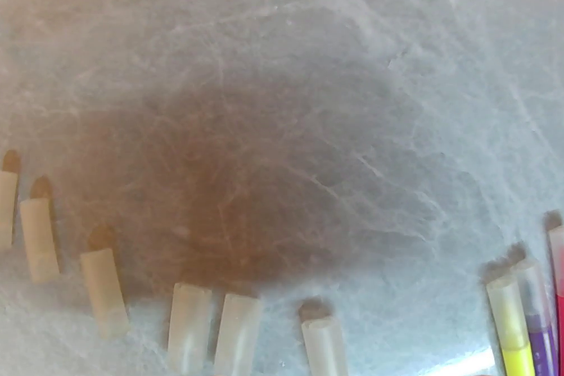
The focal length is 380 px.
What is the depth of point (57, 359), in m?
0.130
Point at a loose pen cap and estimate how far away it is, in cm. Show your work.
Location: (325, 357)
Opposite edges: (308, 364), (345, 357)
Size in pixels = √((345 - 308)² + (364 - 357)²) = 38 px
Physical size ≈ 1.6 cm
Distance from the camera = focal length · physical size / size in pixels = 380 · 1.6 / 38 = 16.0 cm
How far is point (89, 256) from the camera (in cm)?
13.0
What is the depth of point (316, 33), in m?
0.153
